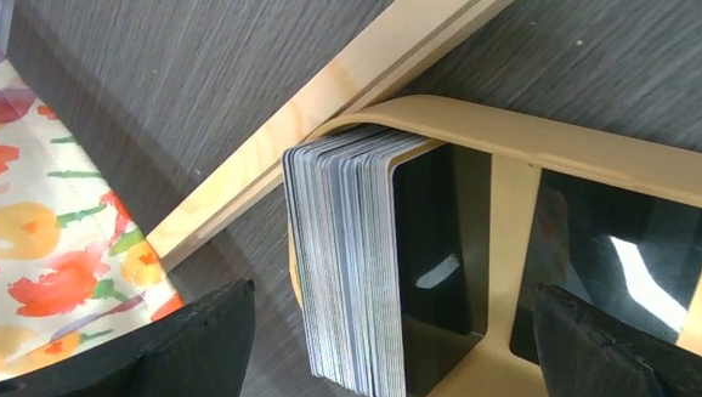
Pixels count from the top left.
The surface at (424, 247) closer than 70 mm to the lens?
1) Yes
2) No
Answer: 2
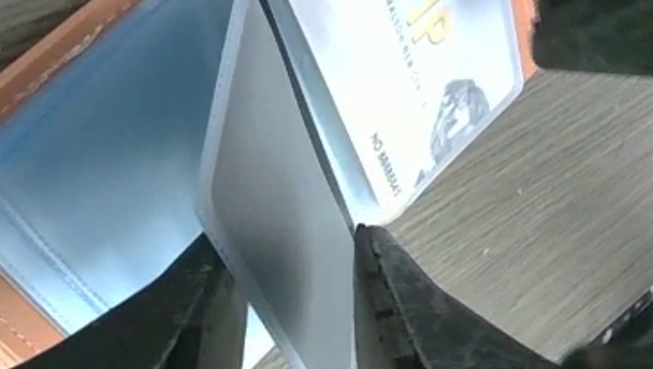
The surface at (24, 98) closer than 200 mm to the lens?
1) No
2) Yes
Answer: 2
